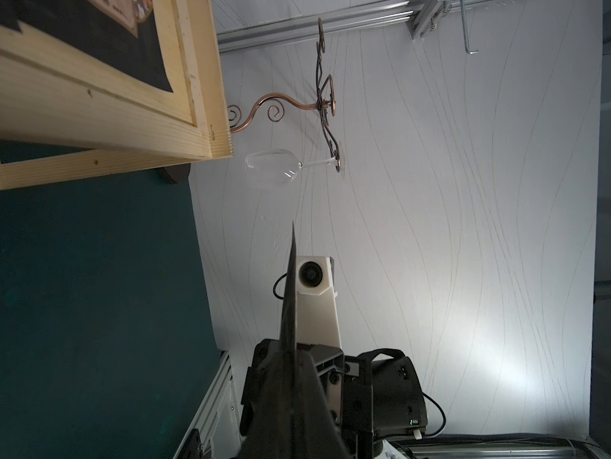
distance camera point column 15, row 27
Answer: 66mm from the camera.
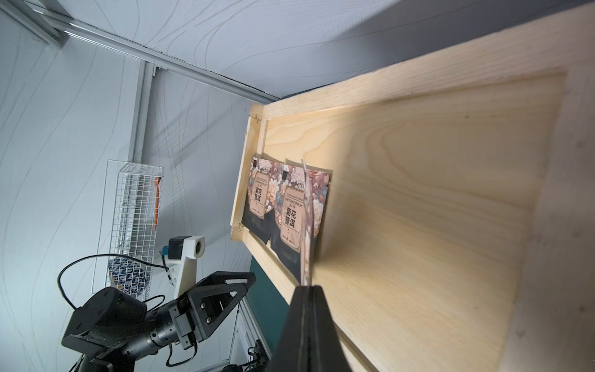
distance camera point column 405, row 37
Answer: 307mm from the camera.
